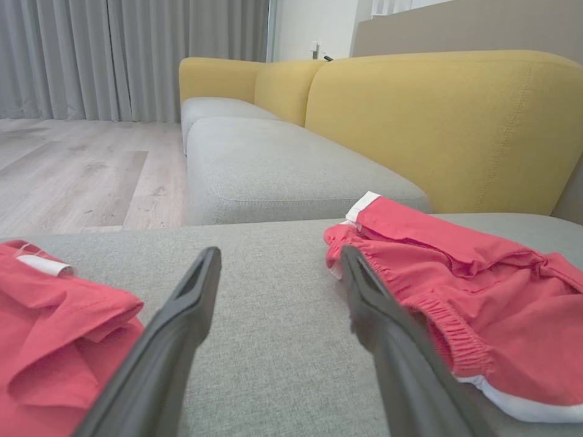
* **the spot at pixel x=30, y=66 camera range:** 266.6 cm.
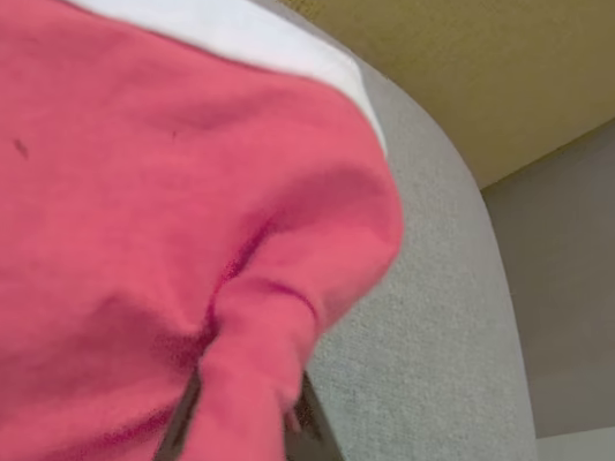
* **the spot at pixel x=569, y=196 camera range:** 52.2 cm.
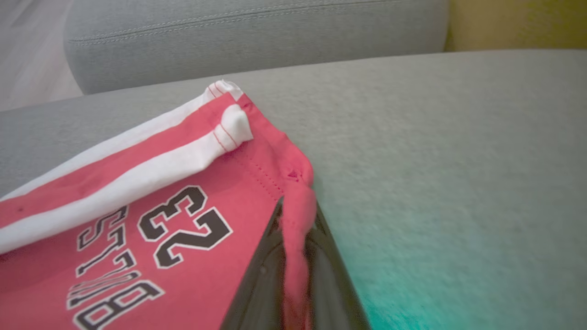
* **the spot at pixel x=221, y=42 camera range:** 28.5 cm.
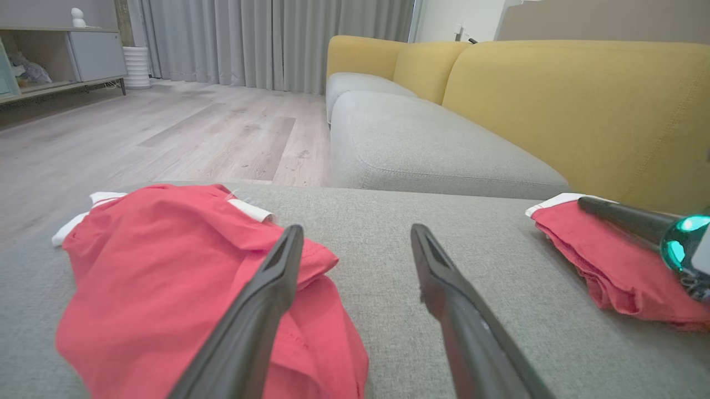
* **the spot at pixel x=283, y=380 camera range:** 11.3 cm.
